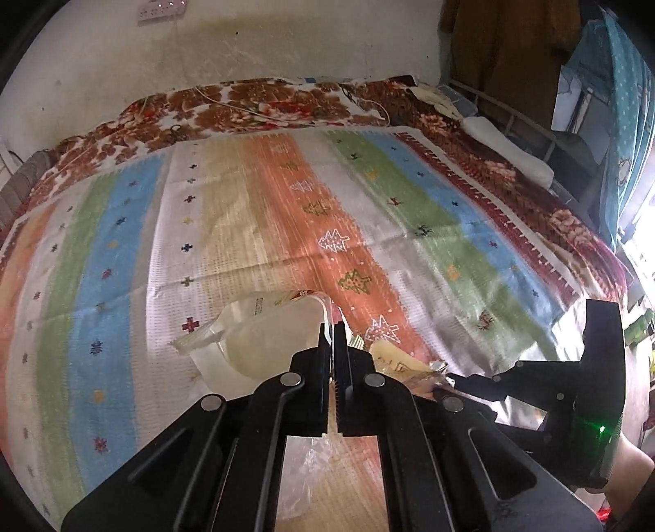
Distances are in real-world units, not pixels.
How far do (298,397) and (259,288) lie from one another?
211mm

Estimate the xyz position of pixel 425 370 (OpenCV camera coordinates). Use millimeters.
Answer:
(76, 81, 182)

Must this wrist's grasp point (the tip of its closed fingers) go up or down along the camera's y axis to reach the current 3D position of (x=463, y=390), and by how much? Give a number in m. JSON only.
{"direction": "down", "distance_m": 0.064}

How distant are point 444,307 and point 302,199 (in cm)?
26.0

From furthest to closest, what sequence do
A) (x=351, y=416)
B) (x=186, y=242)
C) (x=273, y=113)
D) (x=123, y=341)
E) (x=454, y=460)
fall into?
(x=273, y=113)
(x=186, y=242)
(x=123, y=341)
(x=351, y=416)
(x=454, y=460)

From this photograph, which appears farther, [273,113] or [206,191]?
[273,113]

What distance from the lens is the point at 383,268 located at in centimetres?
31.3

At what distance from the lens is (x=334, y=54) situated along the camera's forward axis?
0.708m

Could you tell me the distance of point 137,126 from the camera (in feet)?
1.774

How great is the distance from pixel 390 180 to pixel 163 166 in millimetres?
482

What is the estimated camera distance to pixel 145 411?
16.4cm

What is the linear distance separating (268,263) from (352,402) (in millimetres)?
242

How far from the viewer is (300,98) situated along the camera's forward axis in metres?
0.682

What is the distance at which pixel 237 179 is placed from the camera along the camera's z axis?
0.403 metres

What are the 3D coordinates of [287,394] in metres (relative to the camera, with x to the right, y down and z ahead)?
(-0.014, 0.039, 0.071)

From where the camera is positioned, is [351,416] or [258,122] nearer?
[351,416]

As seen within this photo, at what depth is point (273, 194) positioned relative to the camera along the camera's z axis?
383 mm

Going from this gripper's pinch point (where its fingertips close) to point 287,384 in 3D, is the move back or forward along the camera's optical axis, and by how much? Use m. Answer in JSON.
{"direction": "back", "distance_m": 0.055}

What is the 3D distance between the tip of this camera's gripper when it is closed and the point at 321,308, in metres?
0.016

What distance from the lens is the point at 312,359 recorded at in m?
0.093

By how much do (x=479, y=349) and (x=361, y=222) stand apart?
24.0 cm

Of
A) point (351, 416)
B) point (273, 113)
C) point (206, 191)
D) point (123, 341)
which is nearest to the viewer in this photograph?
point (351, 416)

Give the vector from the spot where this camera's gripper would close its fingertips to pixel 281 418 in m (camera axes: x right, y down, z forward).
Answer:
(-0.014, 0.008, -0.068)

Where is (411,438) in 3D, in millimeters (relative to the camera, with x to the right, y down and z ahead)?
(21, 43, 52)

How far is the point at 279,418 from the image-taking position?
0.061m

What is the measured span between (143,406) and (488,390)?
31.3 centimetres

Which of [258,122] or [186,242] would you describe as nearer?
[186,242]
